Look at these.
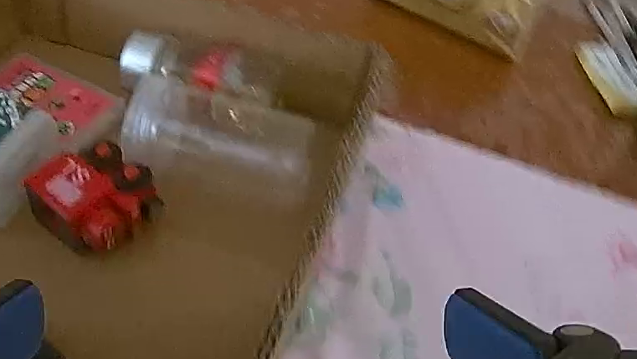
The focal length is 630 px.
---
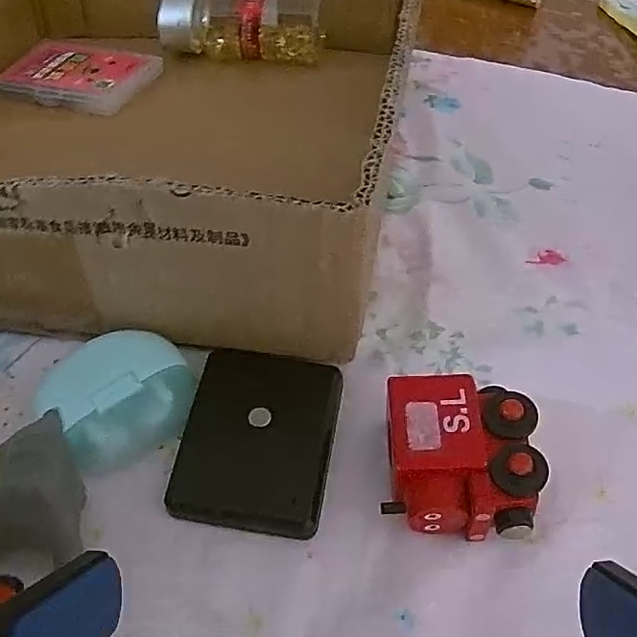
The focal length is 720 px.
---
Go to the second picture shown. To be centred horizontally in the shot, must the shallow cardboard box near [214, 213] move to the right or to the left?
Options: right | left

right

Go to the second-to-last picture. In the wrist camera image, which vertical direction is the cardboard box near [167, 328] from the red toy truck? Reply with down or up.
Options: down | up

down

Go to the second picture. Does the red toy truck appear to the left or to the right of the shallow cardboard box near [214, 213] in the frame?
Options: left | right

right

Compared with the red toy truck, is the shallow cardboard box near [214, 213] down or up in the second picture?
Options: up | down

up

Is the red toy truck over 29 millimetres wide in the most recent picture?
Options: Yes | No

Yes

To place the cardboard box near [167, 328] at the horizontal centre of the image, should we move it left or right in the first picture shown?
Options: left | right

right

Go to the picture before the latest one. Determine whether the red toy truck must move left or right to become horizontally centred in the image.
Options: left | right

right

